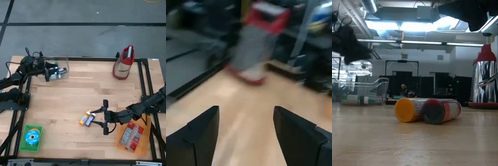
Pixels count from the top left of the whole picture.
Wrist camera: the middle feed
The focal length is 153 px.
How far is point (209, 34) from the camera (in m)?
3.375
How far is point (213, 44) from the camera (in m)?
3.081
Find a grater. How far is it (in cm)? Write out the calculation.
Position in the image: (256, 40)
Endpoints: (239, 34), (274, 47)
Size in pixels = √((274 - 239)² + (47 - 34)²) = 37 px
Physical size ≈ 13.2 cm
Depth = focal length · physical size / size in pixels = 153 · 13.2 / 37 = 54.6 cm
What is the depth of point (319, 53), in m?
0.660
